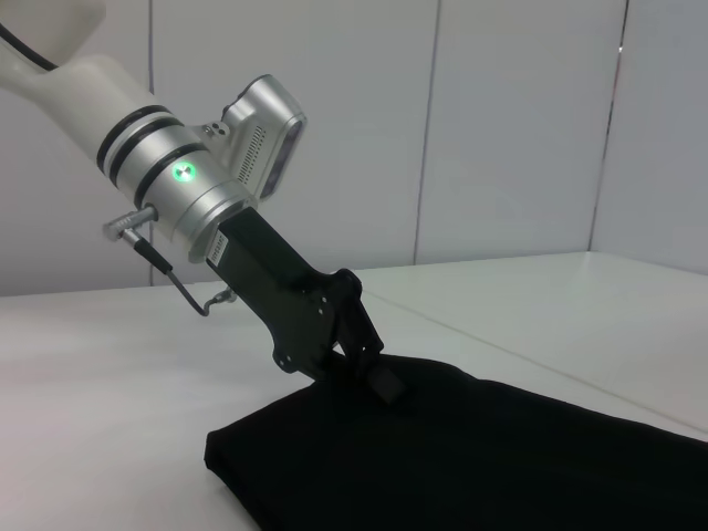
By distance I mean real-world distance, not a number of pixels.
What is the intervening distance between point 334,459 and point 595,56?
96.4 centimetres

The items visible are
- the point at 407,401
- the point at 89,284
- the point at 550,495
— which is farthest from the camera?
the point at 89,284

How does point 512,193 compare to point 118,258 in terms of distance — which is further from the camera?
point 512,193

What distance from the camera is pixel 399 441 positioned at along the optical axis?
0.414 m

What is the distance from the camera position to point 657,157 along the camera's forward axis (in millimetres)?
1125

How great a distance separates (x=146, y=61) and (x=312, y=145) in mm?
233

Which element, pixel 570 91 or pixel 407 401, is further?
pixel 570 91

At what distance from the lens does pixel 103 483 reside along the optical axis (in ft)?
1.215

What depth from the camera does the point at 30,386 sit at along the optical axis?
1.583ft

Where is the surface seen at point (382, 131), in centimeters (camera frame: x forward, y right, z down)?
(95.4, 3.0, -19.3)

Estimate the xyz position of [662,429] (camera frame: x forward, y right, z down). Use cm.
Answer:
(46.9, 20.9, 11.3)

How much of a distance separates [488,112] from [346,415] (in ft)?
2.362

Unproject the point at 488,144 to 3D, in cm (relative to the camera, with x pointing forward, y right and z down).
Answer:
(105.8, 20.1, -19.2)

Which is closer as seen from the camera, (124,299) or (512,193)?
(124,299)

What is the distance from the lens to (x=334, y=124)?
91.4cm

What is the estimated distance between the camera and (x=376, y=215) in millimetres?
984

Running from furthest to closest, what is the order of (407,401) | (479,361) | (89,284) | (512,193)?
1. (512,193)
2. (89,284)
3. (479,361)
4. (407,401)

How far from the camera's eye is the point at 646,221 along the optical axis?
1.152 meters

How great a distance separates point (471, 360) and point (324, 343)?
0.729ft

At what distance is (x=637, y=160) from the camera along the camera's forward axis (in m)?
1.154

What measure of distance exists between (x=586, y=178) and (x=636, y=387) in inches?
27.67

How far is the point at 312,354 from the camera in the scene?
42.2cm

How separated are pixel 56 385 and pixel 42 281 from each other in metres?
0.326
